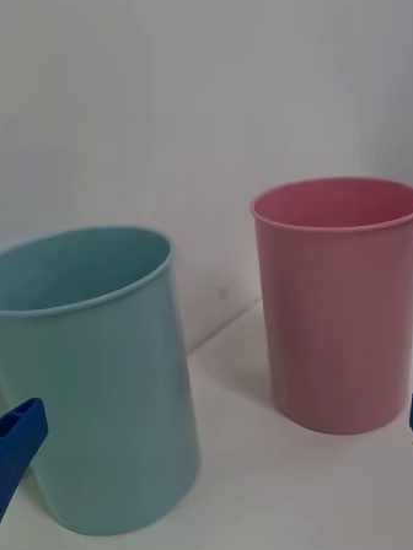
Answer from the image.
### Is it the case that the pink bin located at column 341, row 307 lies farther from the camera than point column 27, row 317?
Yes

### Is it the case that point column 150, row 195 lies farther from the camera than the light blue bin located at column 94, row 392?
Yes

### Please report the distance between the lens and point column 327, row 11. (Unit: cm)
71.7

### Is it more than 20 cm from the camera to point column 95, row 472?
Yes

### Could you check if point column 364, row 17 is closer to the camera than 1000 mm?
Yes

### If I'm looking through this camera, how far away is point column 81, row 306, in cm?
32.0

